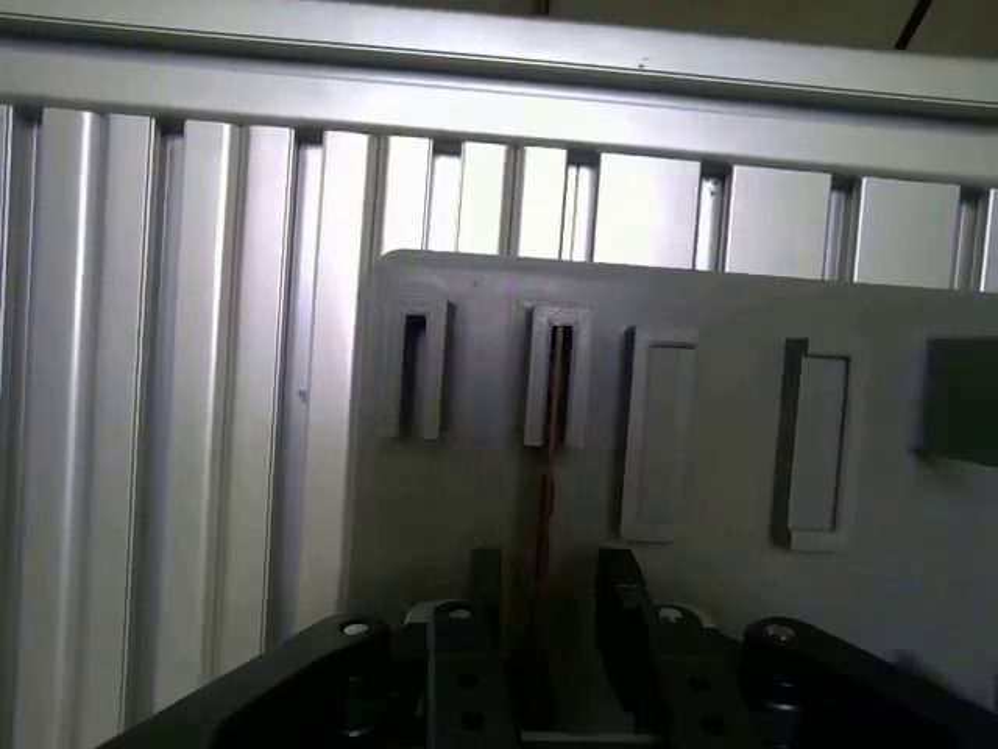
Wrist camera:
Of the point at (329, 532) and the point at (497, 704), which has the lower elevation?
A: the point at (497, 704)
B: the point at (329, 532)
B
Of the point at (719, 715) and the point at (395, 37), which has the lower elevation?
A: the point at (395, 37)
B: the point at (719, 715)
A
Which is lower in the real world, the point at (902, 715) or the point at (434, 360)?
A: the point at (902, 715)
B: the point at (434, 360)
B
